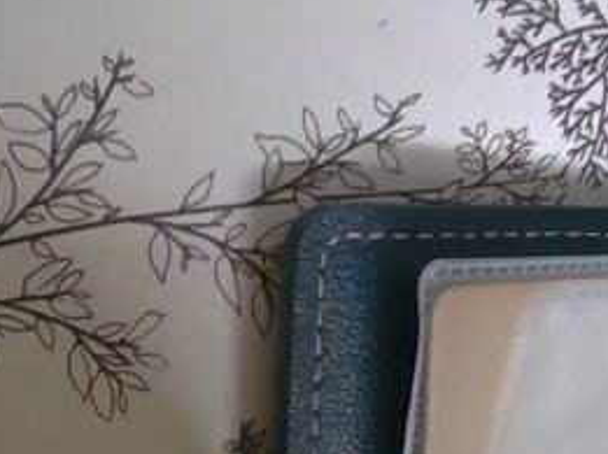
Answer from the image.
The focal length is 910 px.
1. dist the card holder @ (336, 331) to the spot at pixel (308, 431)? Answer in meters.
approx 0.011 m
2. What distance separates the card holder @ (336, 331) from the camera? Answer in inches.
Depth: 3.8 in.
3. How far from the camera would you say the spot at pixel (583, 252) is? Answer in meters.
It's about 0.108 m away.
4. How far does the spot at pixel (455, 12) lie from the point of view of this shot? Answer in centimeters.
It's 10.4 cm away.
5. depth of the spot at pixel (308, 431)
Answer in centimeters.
Close to 9.5 cm.
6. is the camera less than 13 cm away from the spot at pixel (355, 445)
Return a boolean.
True
